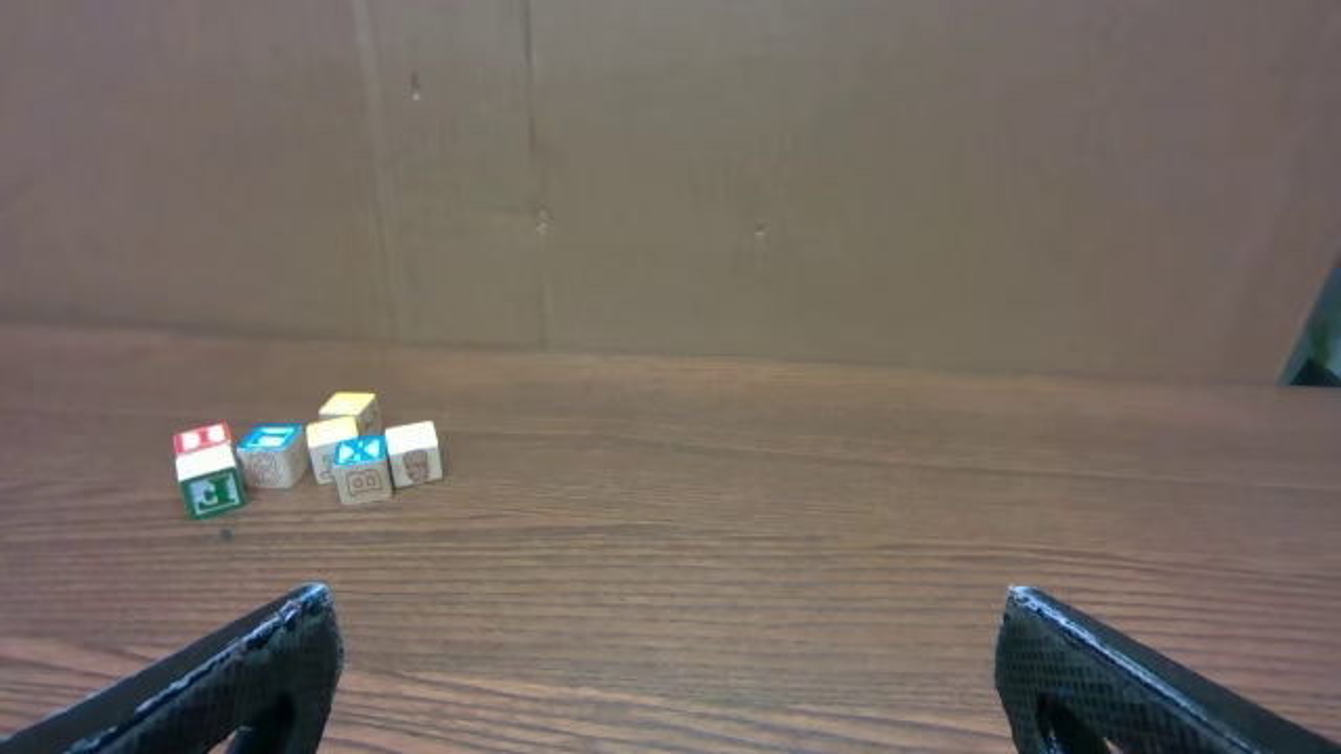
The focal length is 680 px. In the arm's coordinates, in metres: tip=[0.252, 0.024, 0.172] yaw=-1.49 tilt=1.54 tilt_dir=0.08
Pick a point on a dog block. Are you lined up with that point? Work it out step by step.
Dog block: at (411, 438)
Going straight down, the gripper lands: below the image
Gap right in the image ≈ -0.164 m
Gap up in the image ≈ 0.307 m
Image right, in the arm's axes = (cos(yaw), sin(yaw)) = (cos(-1.49), sin(-1.49)) = (0.081, -0.997)
Image up, in the arm's axes = (-sin(yaw), cos(yaw)) = (0.997, 0.081)
Move = gap right × image right + gap up × image up = -0.164 × (0.081, -0.997) + 0.307 × (0.997, 0.081) = (0.293, 0.188) m
Target = tip + move = (0.252, 0.024) + (0.293, 0.188) = (0.545, 0.212) m
Length of the move = √(0.293² + 0.188²) = 0.348 m
Lined up (within 0.02 m)? 0.348 ≥ 0.02, so no
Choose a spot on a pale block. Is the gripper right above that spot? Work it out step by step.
Pale block: at (327, 432)
Going straight down, the gripper lands: below the image
Gap right in the image ≈ -0.221 m
Gap up in the image ≈ 0.311 m
Image right, in the arm's axes = (cos(yaw), sin(yaw)) = (cos(-1.49), sin(-1.49)) = (0.081, -0.997)
Image up, in the arm's axes = (-sin(yaw), cos(yaw)) = (0.997, 0.081)
Move = gap right × image right + gap up × image up = -0.221 × (0.081, -0.997) + 0.311 × (0.997, 0.081) = (0.292, 0.246) m
Target = tip + move = (0.252, 0.024) + (0.292, 0.246) = (0.544, 0.270) m
Length of the move = √(0.292² + 0.246²) = 0.382 m
Lined up (within 0.02 m)? 0.382 ≥ 0.02, so no
